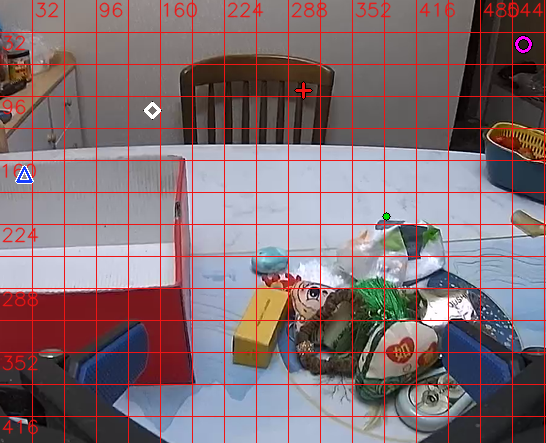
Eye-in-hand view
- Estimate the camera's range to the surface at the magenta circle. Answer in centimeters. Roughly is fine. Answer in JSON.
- {"result_cm": 279}
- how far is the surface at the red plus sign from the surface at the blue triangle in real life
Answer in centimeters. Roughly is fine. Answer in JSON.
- {"result_cm": 104}
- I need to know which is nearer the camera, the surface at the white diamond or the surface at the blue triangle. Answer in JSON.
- {"result": "surface at the blue triangle"}
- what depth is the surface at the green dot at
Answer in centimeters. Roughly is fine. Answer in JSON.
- {"result_cm": 60}
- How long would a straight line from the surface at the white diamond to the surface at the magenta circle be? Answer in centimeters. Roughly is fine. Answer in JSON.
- {"result_cm": 278}
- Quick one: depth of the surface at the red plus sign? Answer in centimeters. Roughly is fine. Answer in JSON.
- {"result_cm": 136}
